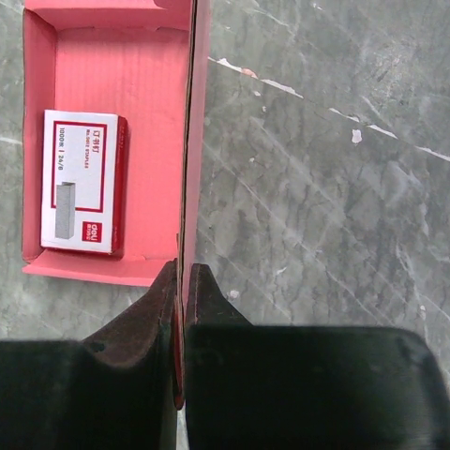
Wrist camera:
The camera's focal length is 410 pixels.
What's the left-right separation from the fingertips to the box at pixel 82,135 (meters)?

0.054 to the left

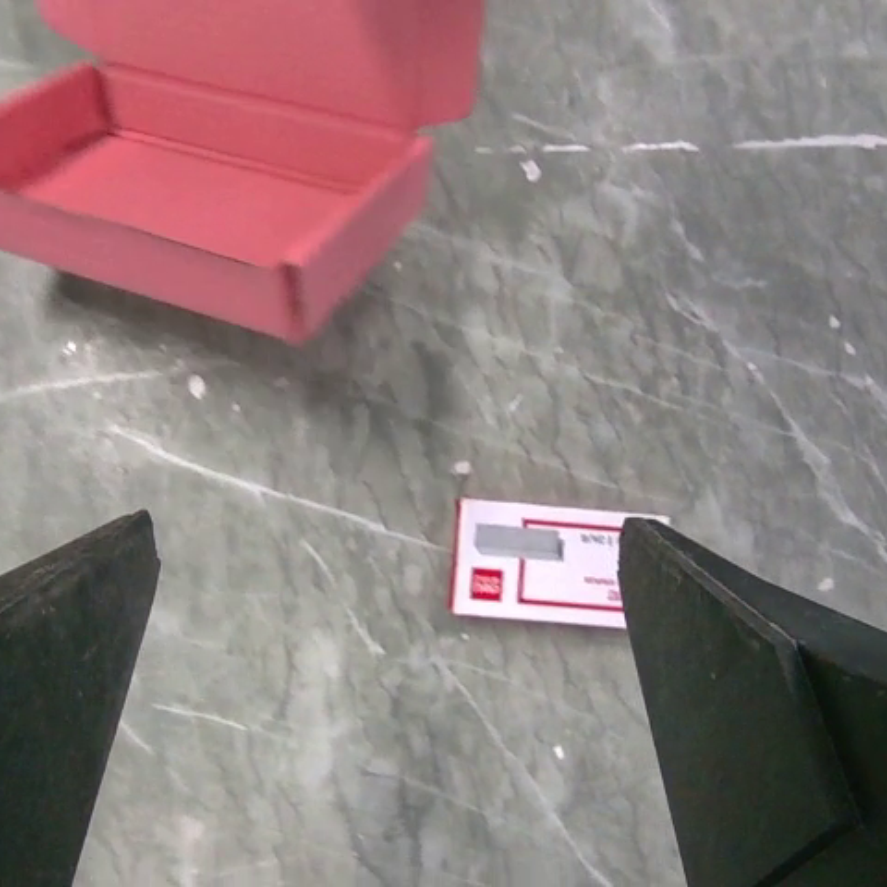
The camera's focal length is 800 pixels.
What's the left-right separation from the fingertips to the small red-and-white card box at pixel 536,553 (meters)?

0.044 to the right

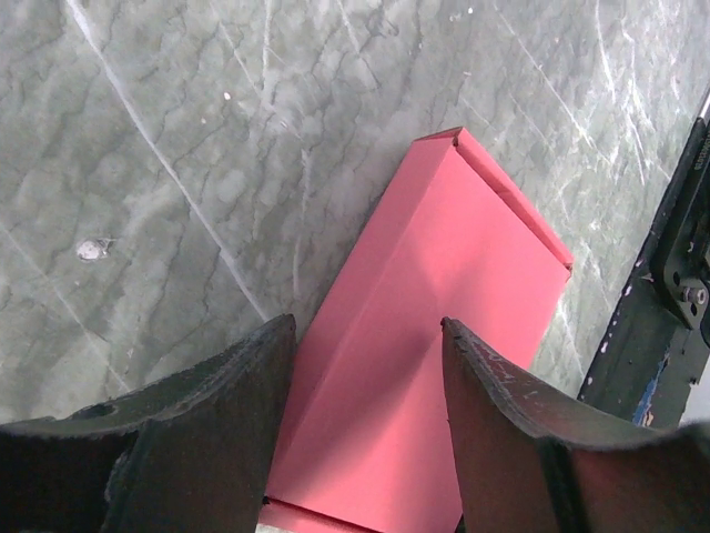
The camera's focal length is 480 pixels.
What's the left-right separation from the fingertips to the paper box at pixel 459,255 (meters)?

0.032 to the right

